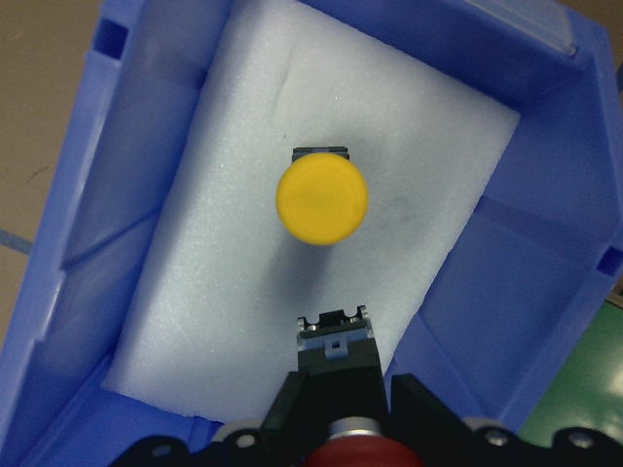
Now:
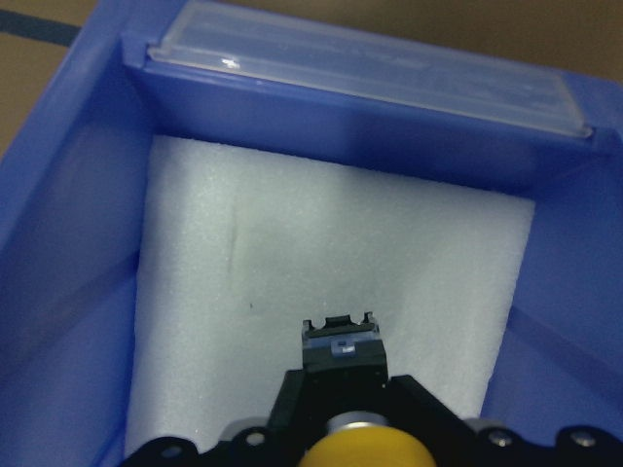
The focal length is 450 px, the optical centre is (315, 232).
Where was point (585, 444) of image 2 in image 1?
on the gripper
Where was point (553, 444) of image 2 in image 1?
on the gripper
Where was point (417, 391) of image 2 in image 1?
on the gripper
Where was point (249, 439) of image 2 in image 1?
on the gripper
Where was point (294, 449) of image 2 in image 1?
on the gripper
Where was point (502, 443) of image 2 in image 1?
on the gripper
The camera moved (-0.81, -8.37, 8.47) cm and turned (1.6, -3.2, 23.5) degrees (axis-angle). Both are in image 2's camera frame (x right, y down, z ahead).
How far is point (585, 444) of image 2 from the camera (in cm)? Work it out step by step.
In image 1: it moves with the camera, so can't triangulate
Depth ≈ 10.3 cm
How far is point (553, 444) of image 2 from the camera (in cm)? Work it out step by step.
In image 1: it moves with the camera, so can't triangulate
Depth ≈ 10.5 cm
